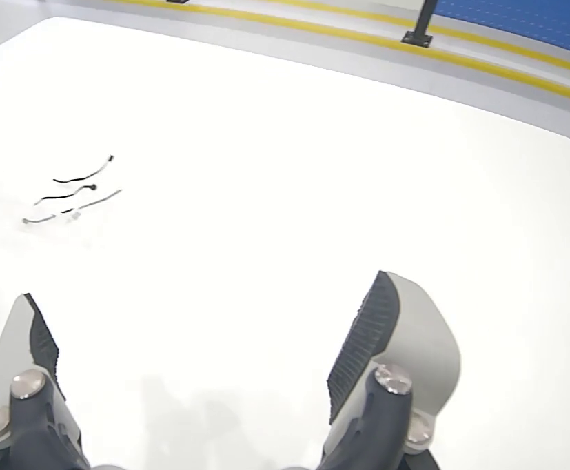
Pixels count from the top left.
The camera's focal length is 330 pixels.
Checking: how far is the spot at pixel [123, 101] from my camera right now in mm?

About 400 mm

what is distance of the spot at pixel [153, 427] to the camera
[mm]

About 192 mm

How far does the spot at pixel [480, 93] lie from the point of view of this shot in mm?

About 1731 mm

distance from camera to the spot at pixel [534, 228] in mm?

About 327 mm

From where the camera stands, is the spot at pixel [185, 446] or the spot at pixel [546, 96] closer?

The spot at pixel [185, 446]

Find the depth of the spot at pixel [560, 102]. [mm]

About 1760 mm

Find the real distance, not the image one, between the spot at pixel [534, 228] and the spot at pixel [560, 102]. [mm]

About 1878 mm

